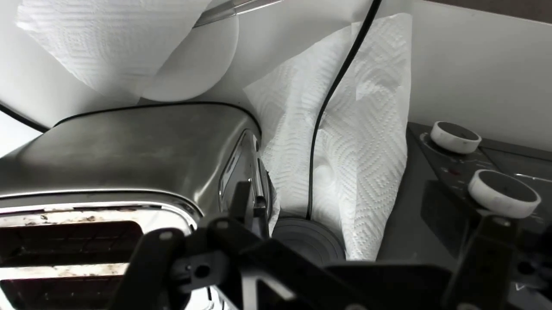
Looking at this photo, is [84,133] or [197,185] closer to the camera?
[197,185]

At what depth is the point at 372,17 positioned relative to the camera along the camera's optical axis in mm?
321

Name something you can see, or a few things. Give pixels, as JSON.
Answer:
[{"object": "black cord", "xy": [315, 130]}]

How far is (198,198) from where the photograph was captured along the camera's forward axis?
0.22 metres

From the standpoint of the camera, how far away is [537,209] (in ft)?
0.81

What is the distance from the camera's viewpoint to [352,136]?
1.146 feet

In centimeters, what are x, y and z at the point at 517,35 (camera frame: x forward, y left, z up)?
(33.6, -25.4, 13.0)

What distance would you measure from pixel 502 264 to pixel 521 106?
0.37 metres

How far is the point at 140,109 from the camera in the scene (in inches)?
14.37

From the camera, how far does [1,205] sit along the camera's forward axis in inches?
9.06

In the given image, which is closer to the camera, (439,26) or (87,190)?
(87,190)

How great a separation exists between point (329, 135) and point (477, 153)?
14.9 cm

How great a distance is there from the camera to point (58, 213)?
0.753 ft

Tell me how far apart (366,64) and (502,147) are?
0.18 meters

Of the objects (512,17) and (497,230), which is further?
(512,17)

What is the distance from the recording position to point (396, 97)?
0.31 meters

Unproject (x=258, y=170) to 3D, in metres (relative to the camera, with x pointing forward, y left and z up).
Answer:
(0.360, 0.023, -0.015)

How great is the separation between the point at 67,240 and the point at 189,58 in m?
0.21
